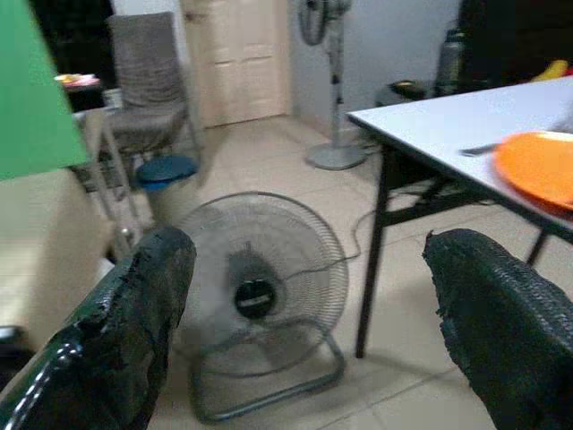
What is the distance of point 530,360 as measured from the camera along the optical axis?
0.210 ft

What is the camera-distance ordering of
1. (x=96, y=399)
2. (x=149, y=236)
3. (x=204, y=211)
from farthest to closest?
(x=204, y=211) > (x=149, y=236) > (x=96, y=399)

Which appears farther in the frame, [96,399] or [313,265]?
[313,265]

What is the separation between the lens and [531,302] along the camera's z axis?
65 millimetres

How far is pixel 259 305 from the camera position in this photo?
780 mm

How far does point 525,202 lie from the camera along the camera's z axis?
1.322 ft

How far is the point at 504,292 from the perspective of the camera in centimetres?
6.9

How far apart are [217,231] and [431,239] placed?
0.72 metres

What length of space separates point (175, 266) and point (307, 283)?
0.77m

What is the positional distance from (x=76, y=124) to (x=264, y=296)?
1.552 feet

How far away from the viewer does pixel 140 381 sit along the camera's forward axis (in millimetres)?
68

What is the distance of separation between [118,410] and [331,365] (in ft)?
3.30

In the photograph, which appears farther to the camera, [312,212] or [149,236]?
[312,212]

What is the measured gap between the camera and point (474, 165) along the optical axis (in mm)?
481

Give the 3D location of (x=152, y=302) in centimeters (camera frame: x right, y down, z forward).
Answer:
(-2.6, 1.8, 7.3)

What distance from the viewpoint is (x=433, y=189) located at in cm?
75.4

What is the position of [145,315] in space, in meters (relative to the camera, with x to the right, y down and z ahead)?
(-0.026, 0.020, 0.070)
